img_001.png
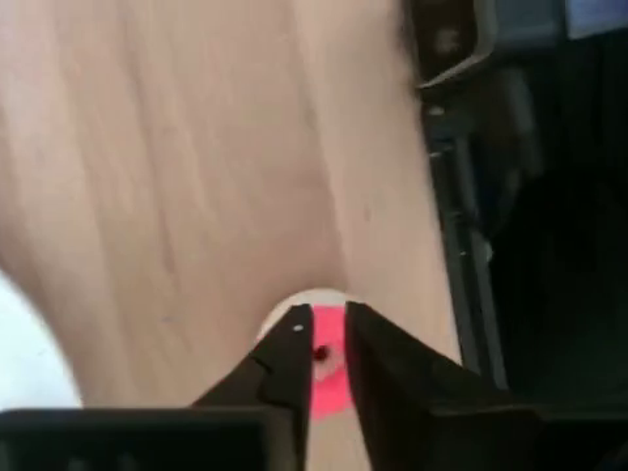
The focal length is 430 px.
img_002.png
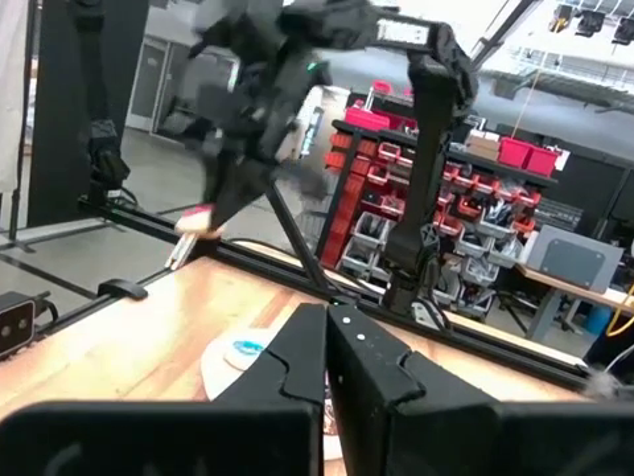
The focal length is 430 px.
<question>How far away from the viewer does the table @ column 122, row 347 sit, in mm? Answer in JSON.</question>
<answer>{"result_mm": 427}</answer>
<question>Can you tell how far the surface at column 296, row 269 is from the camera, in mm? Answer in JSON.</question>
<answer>{"result_mm": 779}</answer>
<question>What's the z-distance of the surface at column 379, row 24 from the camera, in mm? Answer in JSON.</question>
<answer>{"result_mm": 487}</answer>
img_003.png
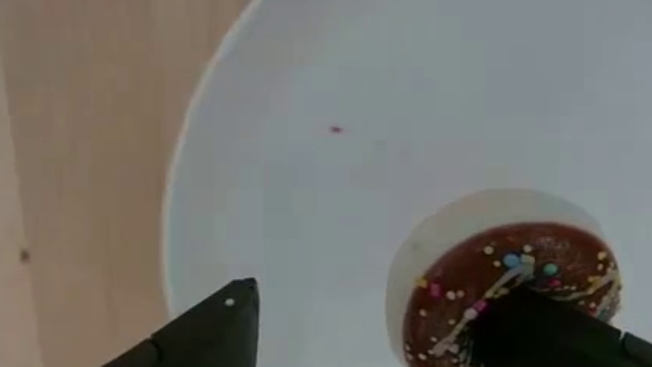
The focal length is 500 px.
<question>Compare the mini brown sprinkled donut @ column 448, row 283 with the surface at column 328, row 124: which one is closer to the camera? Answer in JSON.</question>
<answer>{"result": "mini brown sprinkled donut @ column 448, row 283"}</answer>
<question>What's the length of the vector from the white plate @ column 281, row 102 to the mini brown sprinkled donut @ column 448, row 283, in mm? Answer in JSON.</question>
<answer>{"result_mm": 69}</answer>
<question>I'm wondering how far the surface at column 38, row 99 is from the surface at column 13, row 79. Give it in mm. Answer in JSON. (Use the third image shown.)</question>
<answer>{"result_mm": 9}</answer>
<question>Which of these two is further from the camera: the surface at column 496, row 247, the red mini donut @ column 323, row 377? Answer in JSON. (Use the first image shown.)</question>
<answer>{"result": "surface at column 496, row 247"}</answer>
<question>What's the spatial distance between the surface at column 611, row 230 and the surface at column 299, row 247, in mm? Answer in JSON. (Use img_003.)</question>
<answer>{"result_mm": 87}</answer>
